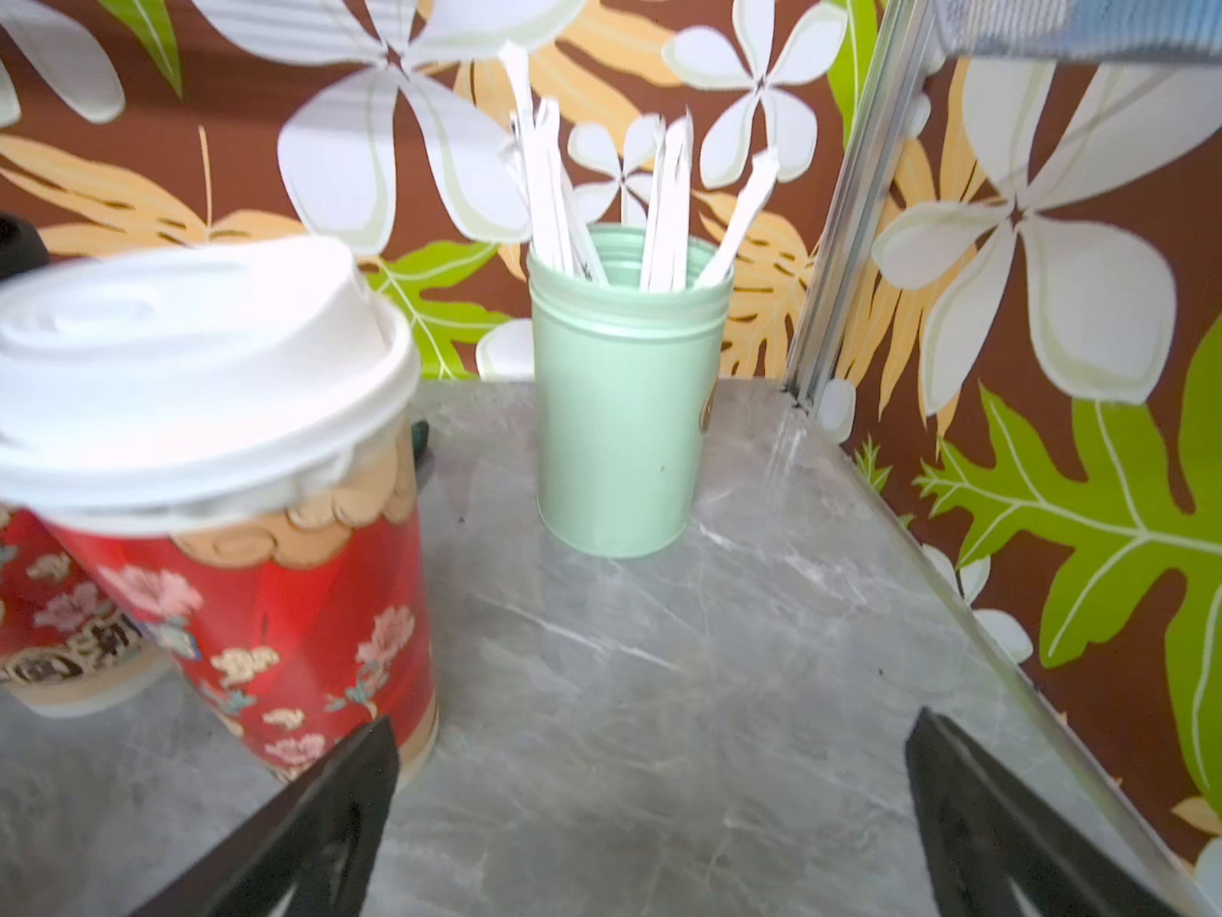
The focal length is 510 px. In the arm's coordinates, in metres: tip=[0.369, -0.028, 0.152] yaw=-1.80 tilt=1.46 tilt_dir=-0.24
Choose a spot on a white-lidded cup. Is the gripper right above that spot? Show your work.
White-lidded cup: at (226, 493)
Going straight down, the gripper lands: below the picture
Gap right in the picture ~ -0.086 m
Gap up in the picture ~ 0.028 m
Picture right, in the arm's axes = (cos(yaw), sin(yaw)) = (cos(-1.80), sin(-1.80)) = (-0.227, -0.974)
Picture up, in the arm's axes = (-sin(yaw), cos(yaw)) = (0.974, -0.227)
Move = gap right * picture right + gap up * picture up = -0.086 * (-0.227, -0.974) + 0.028 * (0.974, -0.227) = (0.047, 0.077) m
Goal = tip + move = (0.369, -0.028) + (0.047, 0.077) = (0.416, 0.049) m
Length of the move = sqrt(0.047**2 + 0.077**2) = 0.090 m
Lined up (within 0.02 m)? 0.090 >= 0.02, so no
